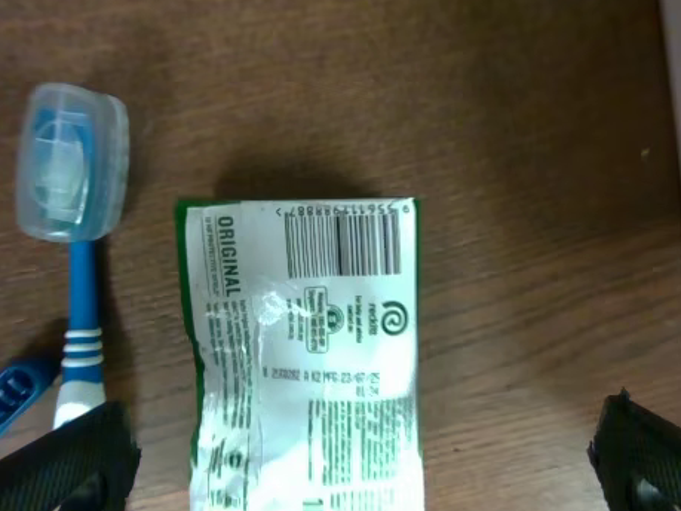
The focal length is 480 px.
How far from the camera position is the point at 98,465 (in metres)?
0.085

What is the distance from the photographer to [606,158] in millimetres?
136

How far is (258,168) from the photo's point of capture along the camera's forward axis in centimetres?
13.3

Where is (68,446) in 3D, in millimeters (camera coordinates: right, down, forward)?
(-43, 30, 78)

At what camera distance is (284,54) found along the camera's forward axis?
132mm

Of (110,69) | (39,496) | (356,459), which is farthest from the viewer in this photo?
(110,69)

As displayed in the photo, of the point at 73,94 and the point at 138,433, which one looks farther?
the point at 138,433

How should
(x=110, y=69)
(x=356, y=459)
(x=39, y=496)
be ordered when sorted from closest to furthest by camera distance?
(x=39, y=496)
(x=356, y=459)
(x=110, y=69)

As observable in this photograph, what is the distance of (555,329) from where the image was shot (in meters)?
0.139

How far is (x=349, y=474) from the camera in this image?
11.0 centimetres

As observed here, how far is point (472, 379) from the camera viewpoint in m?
0.139

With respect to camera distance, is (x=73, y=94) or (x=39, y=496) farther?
(x=73, y=94)

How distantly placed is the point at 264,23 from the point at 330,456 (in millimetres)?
113

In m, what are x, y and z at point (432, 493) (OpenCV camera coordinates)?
(0.028, 0.071, 0.142)

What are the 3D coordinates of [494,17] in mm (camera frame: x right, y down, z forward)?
(43, -67, 132)

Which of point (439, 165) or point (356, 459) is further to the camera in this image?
point (439, 165)

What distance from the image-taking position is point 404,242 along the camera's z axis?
109 mm

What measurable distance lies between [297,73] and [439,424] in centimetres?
10.8

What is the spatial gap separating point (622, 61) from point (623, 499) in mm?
116

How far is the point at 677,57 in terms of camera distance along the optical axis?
130mm

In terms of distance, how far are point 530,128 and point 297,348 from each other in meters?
0.089

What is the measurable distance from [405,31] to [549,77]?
43 mm

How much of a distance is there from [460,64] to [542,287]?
68 millimetres
